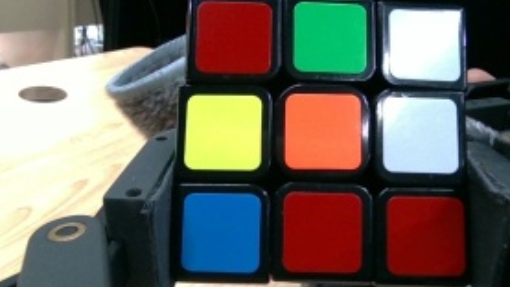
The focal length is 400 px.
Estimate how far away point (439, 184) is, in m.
0.083
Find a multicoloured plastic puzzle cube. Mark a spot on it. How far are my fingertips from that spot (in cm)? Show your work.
Where the fingertips would meet: at (302, 175), depth ≈ 11.4 cm
Multicoloured plastic puzzle cube: at (321, 172), depth ≈ 8.4 cm
Ahead = object depth − fingertip depth = 8.4 − 11.4 = -3.0 cm
Right of the fingertips ≈ 0.1 cm
Down from the fingertips ≈ -0.3 cm
Distance = √(ahead² + right² + down²) = √((-3.0)² + 0.1² + (-0.3)²) = 3.0 cm
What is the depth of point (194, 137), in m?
0.085
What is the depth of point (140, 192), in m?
0.075
